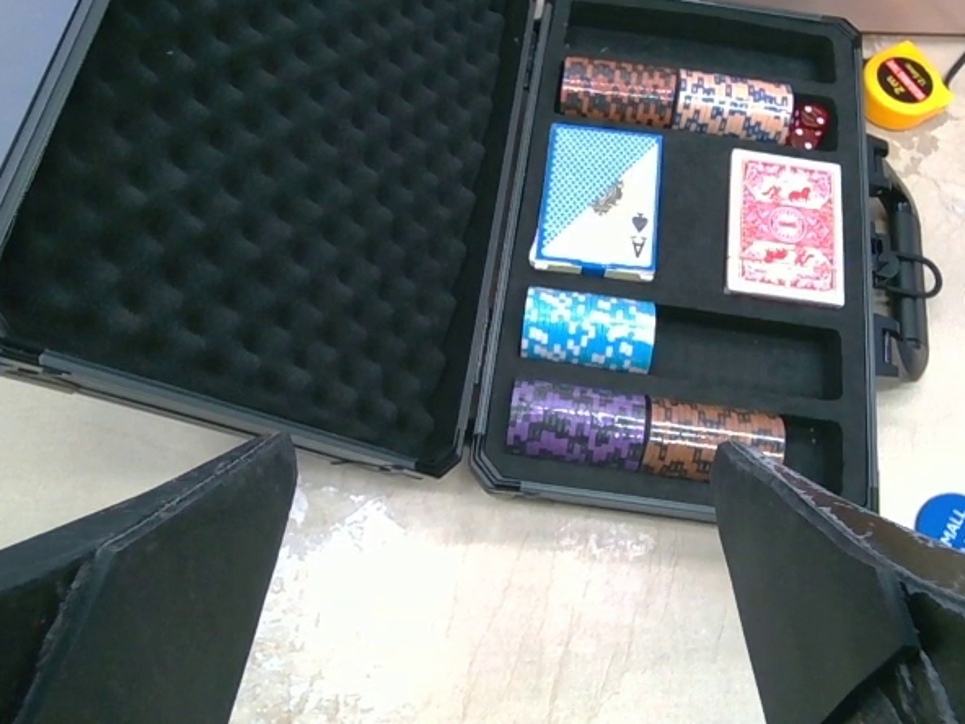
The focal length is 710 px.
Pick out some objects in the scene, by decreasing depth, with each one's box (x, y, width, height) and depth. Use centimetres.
- yellow tape measure: [864, 41, 88, 89]; 48.5 cm
- red dice: [787, 103, 43, 47]; 43.8 cm
- brown poker chip: [559, 57, 119, 70]; 41.4 cm
- red playing card deck: [725, 150, 119, 157]; 39.9 cm
- blue playing card deck: [530, 124, 133, 158]; 39.4 cm
- light blue poker chip: [520, 287, 137, 86]; 36.2 cm
- purple poker chip: [507, 382, 142, 89]; 34.6 cm
- brown poker chip: [641, 398, 145, 83]; 34.6 cm

